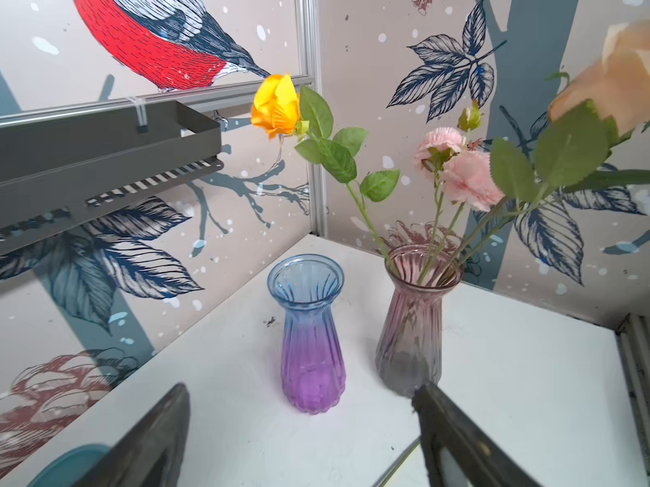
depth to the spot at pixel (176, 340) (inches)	21.8
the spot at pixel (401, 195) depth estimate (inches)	28.6
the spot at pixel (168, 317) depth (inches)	21.9
